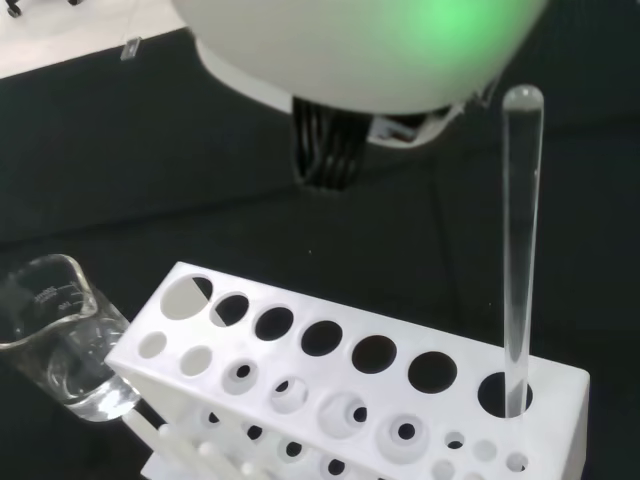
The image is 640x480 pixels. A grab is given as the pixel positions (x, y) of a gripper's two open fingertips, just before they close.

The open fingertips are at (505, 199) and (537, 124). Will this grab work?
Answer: No

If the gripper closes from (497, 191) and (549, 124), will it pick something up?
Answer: No

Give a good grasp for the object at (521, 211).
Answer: [[483, 186], [561, 183]]

